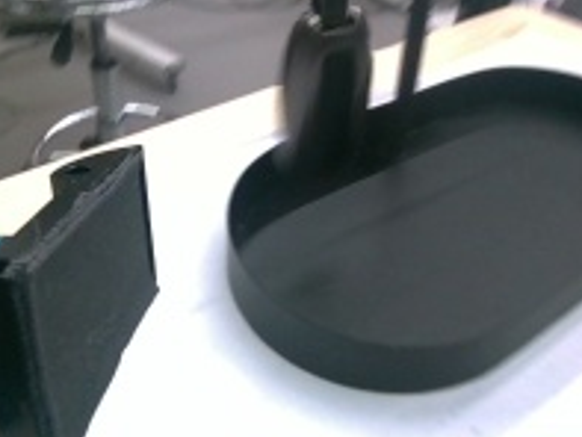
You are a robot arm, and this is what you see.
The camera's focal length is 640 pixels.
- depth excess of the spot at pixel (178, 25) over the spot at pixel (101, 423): 72 inches
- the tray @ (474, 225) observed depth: 14 inches
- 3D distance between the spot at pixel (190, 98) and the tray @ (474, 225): 57 inches
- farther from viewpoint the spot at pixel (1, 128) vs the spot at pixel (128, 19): the spot at pixel (128, 19)
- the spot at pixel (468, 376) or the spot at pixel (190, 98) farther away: the spot at pixel (190, 98)
